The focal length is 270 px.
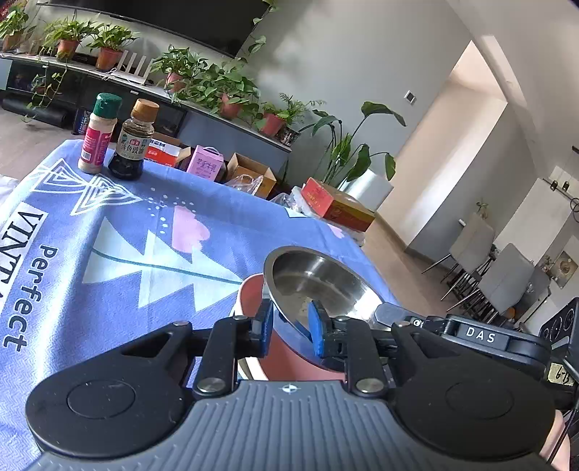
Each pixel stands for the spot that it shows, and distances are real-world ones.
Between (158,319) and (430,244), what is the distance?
3.06 metres

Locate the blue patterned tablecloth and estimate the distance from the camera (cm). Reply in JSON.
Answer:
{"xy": [108, 253], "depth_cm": 18.7}

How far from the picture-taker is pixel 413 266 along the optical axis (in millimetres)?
2483

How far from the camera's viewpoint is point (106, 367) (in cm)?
5.6

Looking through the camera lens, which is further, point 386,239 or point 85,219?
point 386,239

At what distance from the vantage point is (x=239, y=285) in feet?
0.83

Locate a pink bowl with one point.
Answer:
[253, 294]

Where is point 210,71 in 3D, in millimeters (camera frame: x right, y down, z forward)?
(-412, -889, 1168)

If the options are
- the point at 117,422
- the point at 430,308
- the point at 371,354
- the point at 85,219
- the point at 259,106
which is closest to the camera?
the point at 117,422

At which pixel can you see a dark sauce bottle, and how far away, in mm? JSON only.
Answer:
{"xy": [132, 144], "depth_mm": 258}

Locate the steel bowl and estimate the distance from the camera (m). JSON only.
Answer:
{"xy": [311, 279], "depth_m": 0.216}

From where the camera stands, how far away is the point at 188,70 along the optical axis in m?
1.08

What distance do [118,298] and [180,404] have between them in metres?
0.15

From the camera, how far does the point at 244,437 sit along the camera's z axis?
0.04 meters

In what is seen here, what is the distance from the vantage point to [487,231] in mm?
1917

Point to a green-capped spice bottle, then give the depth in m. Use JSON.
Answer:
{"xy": [97, 139], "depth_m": 0.228}

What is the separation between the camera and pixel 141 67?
111.2 cm

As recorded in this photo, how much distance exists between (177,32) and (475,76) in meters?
2.71

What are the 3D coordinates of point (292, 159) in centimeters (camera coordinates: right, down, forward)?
(1.9, -52.4, 166.9)

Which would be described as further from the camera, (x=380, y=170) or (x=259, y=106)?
(x=380, y=170)

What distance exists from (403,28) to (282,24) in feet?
2.78

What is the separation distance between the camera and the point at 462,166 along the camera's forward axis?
2.26m
